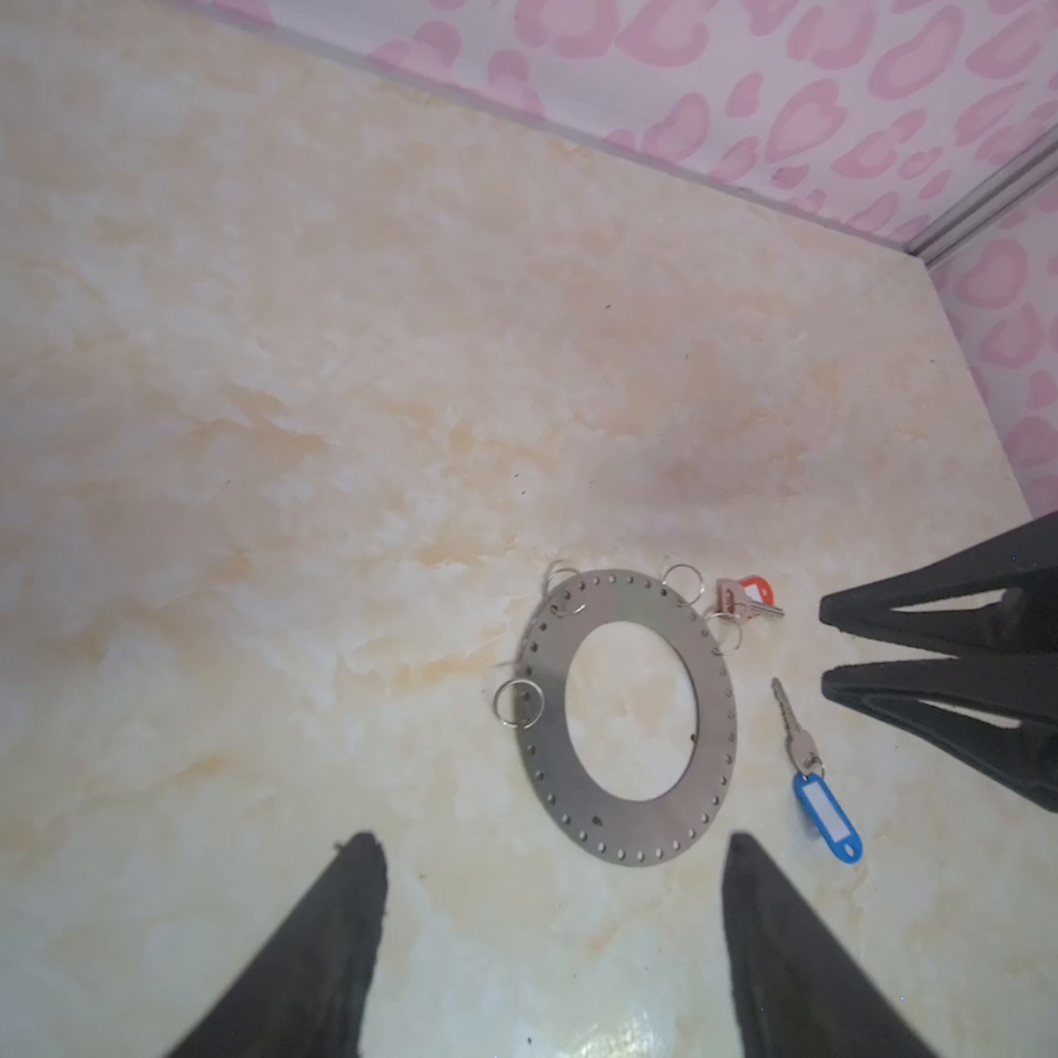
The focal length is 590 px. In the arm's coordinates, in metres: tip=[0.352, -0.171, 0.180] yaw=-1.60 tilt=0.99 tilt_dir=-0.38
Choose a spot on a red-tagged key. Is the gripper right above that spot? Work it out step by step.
Red-tagged key: pixel (753, 589)
Where the gripper would land: (333, 844)
Error right in the image ≈ 0.242 m
Error up in the image ≈ 0.134 m
Image right, in the arm's axes = (cos(yaw), sin(yaw)) = (cos(-1.60), sin(-1.60)) = (-0.029, -1.000)
Image up, in the arm's axes = (-sin(yaw), cos(yaw)) = (1.000, -0.029)
Move = error right × image right + error up × image up = 0.242 × (-0.029, -1.000) + 0.134 × (1.000, -0.029) = (0.127, -0.246) m
Target = tip + move = (0.352, -0.171) + (0.127, -0.246) = (0.479, -0.417) m
Length of the move = √(0.127² + (-0.246)²) = 0.277 m
Lined up (within 0.02 m)? 0.277 ≥ 0.02, so no
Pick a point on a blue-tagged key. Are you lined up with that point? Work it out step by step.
Blue-tagged key: pixel (822, 796)
Where the gripper would land: (333, 844)
Error right in the image ≈ 0.271 m
Error up in the image ≈ 0.019 m
Image right, in the arm's axes = (cos(yaw), sin(yaw)) = (cos(-1.60), sin(-1.60)) = (-0.029, -1.000)
Image up, in the arm's axes = (-sin(yaw), cos(yaw)) = (1.000, -0.029)
Move = error right × image right + error up × image up = 0.271 × (-0.029, -1.000) + 0.019 × (1.000, -0.029) = (0.011, -0.272) m
Target = tip + move = (0.352, -0.171) + (0.011, -0.272) = (0.363, -0.443) m
Length of the move = √(0.011² + (-0.272)²) = 0.272 m
Lined up (within 0.02 m)? 0.272 ≥ 0.02, so no
